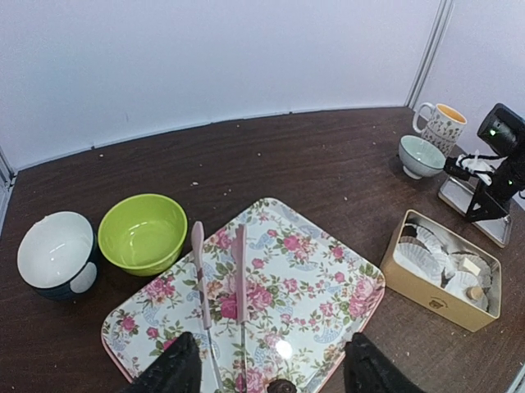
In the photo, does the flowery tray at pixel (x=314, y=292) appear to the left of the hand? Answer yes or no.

No.

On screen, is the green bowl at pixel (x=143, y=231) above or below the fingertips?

The green bowl at pixel (x=143, y=231) appears above the fingertips in the photo.

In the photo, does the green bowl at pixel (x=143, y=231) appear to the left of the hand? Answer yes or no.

Yes.

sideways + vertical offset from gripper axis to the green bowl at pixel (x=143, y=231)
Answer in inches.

It's 6.9 inches left and 3.5 inches down in the gripper's frame.

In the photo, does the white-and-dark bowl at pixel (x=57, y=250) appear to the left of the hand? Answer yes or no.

Yes.

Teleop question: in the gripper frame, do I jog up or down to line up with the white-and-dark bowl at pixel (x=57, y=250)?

It's down in the gripper's frame.

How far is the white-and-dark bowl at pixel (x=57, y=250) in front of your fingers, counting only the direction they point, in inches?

About 6.8 inches, forward only.

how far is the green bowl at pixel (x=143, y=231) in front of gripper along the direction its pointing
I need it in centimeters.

That'd be 23.7 centimeters.

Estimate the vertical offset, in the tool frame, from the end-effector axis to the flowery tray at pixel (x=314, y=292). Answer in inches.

Go 5.7 inches down.

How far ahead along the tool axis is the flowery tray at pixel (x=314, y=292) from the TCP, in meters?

About 0.188 meters along the axis.

